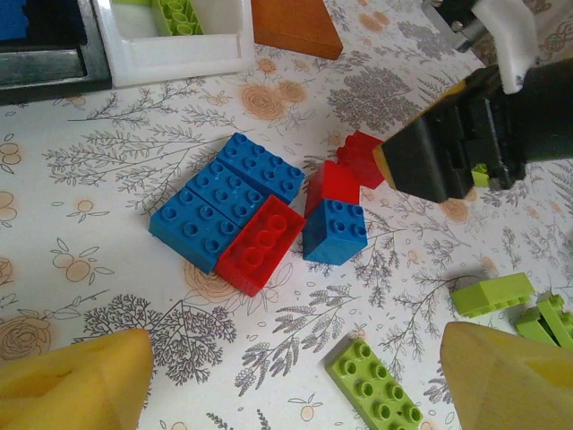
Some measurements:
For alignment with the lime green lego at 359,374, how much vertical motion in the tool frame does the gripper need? Estimate: 115 mm down.
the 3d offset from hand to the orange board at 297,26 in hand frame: Roughly 6 mm to the right, 93 mm up and 369 mm forward.
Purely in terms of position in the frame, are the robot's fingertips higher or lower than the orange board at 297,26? The robot's fingertips are lower in the frame.
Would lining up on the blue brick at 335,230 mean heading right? Yes.
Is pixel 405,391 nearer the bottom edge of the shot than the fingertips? Yes.
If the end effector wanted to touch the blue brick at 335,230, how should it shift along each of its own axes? In gripper coordinates, the offset from the fingertips to the blue brick at 335,230 is 28 mm to the right, 37 mm down and 133 mm forward.
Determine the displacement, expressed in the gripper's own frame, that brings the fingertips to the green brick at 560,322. The fingertips will meet the green brick at 560,322 after a gripper-frame move of 220 mm to the right, 131 mm down and 148 mm forward.
